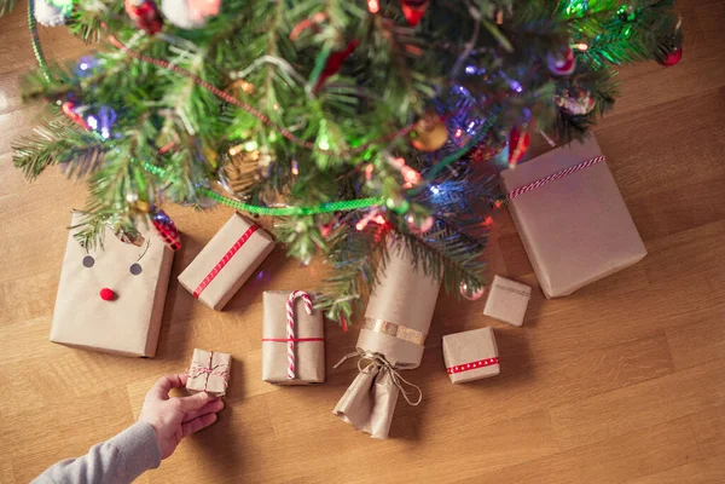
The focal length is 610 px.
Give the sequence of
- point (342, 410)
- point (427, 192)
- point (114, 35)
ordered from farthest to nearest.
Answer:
point (342, 410) > point (427, 192) > point (114, 35)

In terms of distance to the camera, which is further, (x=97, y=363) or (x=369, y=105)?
(x=97, y=363)

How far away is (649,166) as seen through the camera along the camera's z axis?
1361 mm

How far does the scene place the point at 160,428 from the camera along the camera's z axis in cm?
121

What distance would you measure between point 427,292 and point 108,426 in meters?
0.75

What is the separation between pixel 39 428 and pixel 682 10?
1.72 metres

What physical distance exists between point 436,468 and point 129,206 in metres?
0.89

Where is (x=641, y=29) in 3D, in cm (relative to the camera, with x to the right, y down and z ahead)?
(43, -32, 93)

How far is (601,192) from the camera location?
4.07 ft

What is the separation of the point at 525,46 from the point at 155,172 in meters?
0.49

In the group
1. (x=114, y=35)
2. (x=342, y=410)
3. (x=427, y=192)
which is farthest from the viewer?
(x=342, y=410)

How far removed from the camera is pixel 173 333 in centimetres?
134

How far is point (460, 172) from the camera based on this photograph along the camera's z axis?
1072 mm

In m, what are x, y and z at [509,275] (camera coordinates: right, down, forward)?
(0.32, 0.07, 1.33)

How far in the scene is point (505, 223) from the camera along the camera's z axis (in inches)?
52.8

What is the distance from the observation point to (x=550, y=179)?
4.05 ft

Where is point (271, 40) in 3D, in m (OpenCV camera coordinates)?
(-0.09, -0.21, 0.63)

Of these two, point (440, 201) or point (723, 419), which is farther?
point (723, 419)

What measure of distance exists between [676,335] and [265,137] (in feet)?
3.50

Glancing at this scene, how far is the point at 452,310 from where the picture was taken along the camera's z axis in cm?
133

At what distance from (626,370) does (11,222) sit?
4.59ft

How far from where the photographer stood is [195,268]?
1275 mm
